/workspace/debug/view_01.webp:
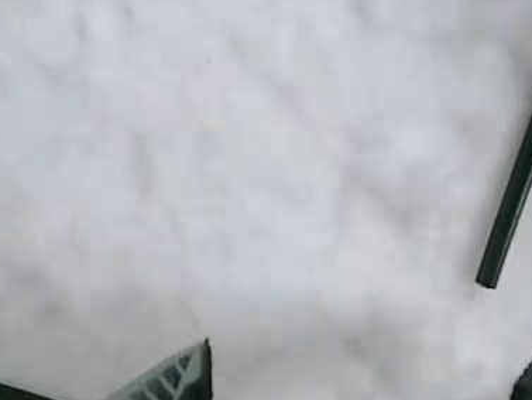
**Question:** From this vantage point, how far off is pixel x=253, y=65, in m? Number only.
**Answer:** 0.14

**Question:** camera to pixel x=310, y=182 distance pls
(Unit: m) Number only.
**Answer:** 0.14

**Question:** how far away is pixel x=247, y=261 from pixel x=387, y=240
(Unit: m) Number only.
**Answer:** 0.03

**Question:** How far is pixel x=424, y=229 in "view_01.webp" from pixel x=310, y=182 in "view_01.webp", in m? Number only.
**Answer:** 0.03

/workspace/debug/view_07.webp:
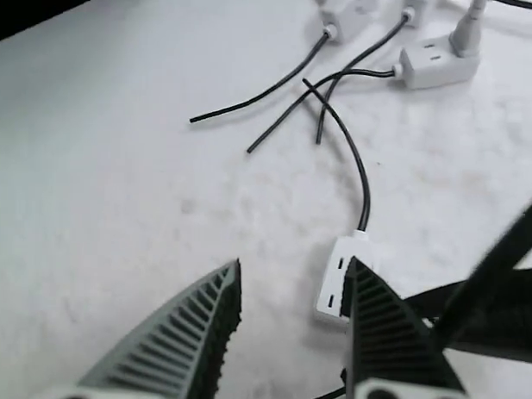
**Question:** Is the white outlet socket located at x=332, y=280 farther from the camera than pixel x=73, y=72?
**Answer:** No

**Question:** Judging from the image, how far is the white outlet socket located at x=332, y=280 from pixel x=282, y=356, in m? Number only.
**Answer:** 0.05

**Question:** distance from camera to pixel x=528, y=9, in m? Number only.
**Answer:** 0.30

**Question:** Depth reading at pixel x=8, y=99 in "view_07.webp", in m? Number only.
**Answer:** 0.37

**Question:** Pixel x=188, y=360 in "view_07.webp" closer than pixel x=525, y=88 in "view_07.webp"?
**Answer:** Yes

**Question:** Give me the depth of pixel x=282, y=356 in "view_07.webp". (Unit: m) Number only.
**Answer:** 0.22

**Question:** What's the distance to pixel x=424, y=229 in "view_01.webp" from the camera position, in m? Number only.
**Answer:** 0.14

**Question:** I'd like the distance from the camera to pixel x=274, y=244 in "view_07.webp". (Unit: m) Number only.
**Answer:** 0.25

